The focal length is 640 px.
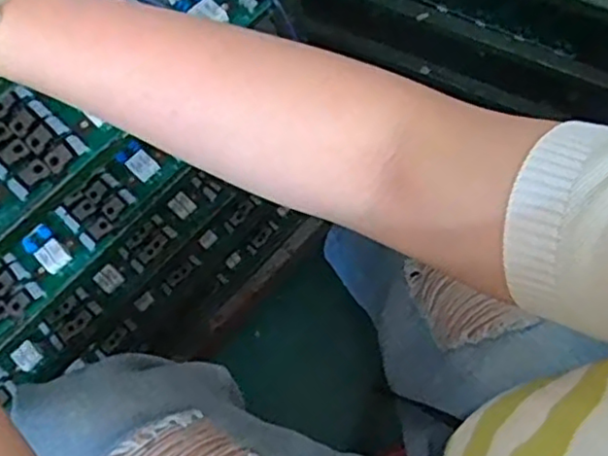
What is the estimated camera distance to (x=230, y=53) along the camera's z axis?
314 millimetres

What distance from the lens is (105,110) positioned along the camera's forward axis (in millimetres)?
333

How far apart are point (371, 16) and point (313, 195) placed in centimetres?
55.9

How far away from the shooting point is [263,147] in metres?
0.32

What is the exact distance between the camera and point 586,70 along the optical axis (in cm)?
71.6

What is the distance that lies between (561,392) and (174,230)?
18.62 inches

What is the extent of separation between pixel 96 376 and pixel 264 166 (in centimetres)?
22.1

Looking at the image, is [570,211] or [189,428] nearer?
[570,211]

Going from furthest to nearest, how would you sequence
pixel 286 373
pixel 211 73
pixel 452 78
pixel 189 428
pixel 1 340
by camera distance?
pixel 286 373 > pixel 452 78 > pixel 1 340 > pixel 189 428 > pixel 211 73

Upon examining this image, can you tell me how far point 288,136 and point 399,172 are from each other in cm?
5.7

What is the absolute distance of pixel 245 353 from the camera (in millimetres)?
1145

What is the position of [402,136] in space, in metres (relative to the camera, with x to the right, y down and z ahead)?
(0.048, -0.045, 0.310)

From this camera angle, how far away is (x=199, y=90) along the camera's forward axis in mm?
310

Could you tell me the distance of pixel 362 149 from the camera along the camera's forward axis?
313 mm

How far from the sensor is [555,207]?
26.3cm

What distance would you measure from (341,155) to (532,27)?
0.52 metres

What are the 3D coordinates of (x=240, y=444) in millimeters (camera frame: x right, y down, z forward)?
(-42, 148, 457)

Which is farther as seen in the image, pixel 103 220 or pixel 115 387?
pixel 103 220

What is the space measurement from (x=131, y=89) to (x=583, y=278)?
22.7 centimetres

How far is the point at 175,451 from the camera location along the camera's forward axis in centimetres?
42.7

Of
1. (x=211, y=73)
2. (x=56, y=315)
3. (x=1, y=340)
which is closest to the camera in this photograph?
(x=211, y=73)

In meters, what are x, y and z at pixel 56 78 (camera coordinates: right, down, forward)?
(-0.122, -0.075, 0.327)

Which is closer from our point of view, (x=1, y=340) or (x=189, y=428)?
(x=189, y=428)
